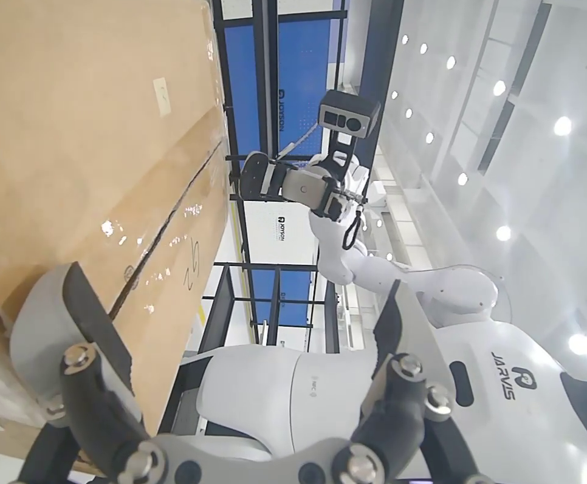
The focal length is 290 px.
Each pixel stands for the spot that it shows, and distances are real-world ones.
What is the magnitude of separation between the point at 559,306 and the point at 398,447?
4.825m

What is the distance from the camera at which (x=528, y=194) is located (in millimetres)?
4462

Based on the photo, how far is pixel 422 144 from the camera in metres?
5.666

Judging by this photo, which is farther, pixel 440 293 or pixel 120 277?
pixel 440 293

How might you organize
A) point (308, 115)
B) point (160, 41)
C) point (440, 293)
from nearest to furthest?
point (160, 41) → point (440, 293) → point (308, 115)

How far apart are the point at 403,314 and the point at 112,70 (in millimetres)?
169

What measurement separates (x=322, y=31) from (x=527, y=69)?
3.164 metres

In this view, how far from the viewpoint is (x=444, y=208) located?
5.198 m

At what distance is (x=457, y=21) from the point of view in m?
4.815

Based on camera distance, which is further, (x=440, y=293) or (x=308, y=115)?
(x=308, y=115)

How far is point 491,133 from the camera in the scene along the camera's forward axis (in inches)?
179.52

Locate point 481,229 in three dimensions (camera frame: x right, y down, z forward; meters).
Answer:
(2.801, -0.173, 4.719)

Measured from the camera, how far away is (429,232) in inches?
207.09

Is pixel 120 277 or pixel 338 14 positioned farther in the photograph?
pixel 338 14

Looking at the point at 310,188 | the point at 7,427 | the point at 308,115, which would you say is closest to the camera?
the point at 7,427

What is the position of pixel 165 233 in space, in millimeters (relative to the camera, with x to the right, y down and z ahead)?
(-91, -7, 199)

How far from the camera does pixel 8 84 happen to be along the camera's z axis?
76mm

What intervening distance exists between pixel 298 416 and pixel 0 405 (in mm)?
474

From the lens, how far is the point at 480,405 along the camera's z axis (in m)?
0.393

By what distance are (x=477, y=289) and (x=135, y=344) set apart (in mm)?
638

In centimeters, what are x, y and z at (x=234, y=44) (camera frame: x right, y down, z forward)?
(-50.8, -170.4, 257.5)

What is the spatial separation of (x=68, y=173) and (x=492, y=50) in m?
5.820

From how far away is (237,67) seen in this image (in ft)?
8.744
